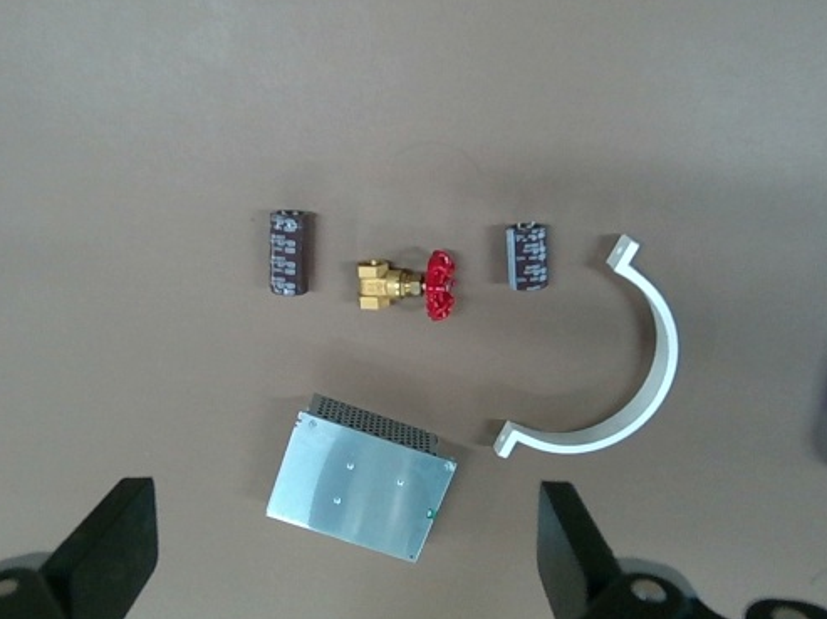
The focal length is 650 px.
For the fingers to point right at the dark electrolytic capacitor seen at [525, 239], the wrist-cam view says move up.
For the fingers to point right at the brass valve, the wrist-cam view says move up.
For the fingers to point right at the red handwheel, the wrist-cam view says move up.
Relative to the end effector, the red handwheel falls on the right.
The side of the gripper that the dark electrolytic capacitor seen at [525, 239] is on is the right.
